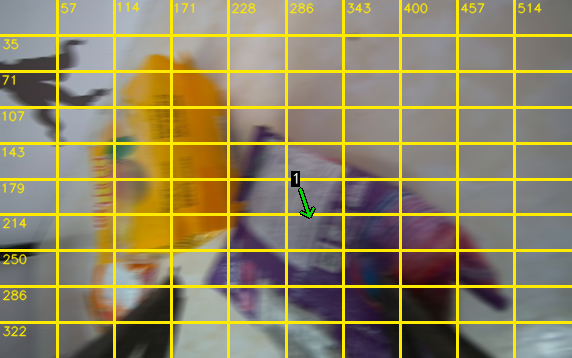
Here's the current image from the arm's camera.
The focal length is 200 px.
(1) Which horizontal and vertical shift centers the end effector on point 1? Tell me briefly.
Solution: 0.017m to the right and 0.022m up, roughly.
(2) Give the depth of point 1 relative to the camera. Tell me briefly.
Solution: 0.102m, roughly.
